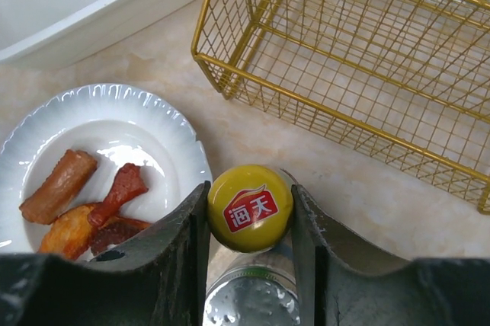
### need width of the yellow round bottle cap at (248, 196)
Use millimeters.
30 mm

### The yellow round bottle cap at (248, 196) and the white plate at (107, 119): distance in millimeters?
227 mm

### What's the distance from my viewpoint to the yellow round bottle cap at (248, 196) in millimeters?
120 mm

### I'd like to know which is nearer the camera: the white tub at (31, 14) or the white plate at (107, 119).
the white plate

